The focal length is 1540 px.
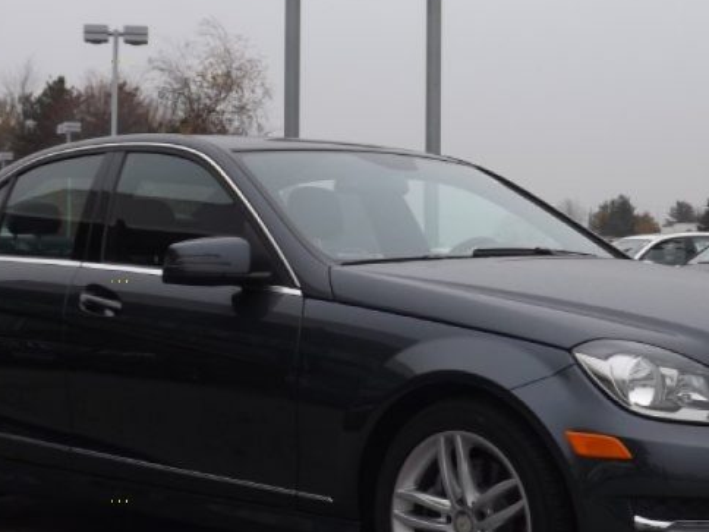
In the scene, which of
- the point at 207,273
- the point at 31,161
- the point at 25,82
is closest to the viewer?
the point at 207,273

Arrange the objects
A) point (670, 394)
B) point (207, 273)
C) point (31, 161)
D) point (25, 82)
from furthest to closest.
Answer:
point (25, 82) > point (31, 161) > point (207, 273) > point (670, 394)

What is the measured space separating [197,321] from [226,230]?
0.35 m

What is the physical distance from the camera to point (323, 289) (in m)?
4.97

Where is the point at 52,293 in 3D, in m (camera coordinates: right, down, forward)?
(-1.14, 0.10, 5.86)

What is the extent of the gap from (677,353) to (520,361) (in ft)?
1.43

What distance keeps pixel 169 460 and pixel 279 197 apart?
0.98m

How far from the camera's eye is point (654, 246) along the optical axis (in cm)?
2555

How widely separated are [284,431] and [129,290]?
0.95 meters

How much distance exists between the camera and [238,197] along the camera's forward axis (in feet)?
17.7

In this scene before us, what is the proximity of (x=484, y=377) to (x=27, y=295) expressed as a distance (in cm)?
229

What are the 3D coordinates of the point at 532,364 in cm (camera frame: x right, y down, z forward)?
(50, 28, 433)

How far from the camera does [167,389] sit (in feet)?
17.4

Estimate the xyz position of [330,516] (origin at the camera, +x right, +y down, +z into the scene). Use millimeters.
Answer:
(-74, 777, 4831)

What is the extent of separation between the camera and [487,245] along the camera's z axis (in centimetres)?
559

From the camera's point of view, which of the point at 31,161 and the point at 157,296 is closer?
the point at 157,296

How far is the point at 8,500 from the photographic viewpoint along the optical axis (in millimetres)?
7279

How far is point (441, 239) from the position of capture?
216 inches

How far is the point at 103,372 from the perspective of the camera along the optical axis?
219 inches

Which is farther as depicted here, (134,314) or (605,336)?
(134,314)

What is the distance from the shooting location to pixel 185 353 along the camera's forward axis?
17.2ft

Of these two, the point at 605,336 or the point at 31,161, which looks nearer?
the point at 605,336

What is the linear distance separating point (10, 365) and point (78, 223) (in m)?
0.60
